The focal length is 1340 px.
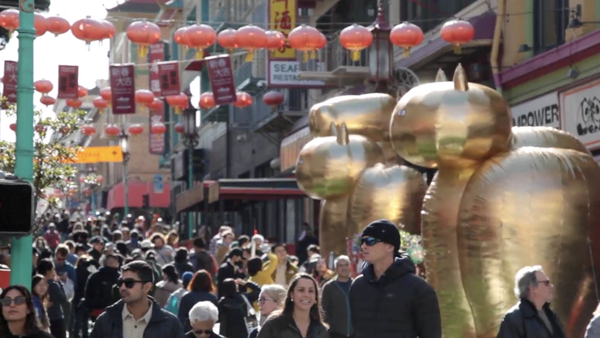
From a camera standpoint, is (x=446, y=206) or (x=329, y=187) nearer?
(x=446, y=206)

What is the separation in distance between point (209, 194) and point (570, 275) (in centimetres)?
1742

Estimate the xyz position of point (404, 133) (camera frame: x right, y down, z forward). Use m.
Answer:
(1.00, -0.34, 12.84)

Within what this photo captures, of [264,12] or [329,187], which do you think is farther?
[264,12]

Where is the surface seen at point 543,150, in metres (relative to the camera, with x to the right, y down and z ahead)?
(2.18, -0.17, 12.02)

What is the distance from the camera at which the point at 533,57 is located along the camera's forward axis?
20501mm

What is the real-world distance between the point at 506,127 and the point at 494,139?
0.64ft

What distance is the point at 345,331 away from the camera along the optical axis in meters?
12.4

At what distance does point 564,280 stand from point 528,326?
3.51 meters

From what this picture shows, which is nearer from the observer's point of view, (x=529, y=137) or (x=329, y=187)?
(x=529, y=137)

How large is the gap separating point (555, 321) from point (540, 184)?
358cm

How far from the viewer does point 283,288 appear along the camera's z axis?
1042cm

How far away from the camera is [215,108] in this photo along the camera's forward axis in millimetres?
46541

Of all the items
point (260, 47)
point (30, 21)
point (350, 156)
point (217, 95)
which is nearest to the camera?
point (30, 21)

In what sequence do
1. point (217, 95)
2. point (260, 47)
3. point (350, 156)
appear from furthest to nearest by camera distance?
1. point (217, 95)
2. point (260, 47)
3. point (350, 156)

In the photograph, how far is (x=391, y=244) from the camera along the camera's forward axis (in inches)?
306

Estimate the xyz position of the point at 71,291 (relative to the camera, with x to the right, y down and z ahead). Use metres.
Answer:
(-3.21, 1.72, 18.72)

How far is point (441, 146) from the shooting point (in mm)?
12532

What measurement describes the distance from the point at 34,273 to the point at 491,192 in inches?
277

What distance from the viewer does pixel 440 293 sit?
1278 cm

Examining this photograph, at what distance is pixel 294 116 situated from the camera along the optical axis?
122ft

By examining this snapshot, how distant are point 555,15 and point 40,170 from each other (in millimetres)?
8298

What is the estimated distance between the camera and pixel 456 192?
501 inches
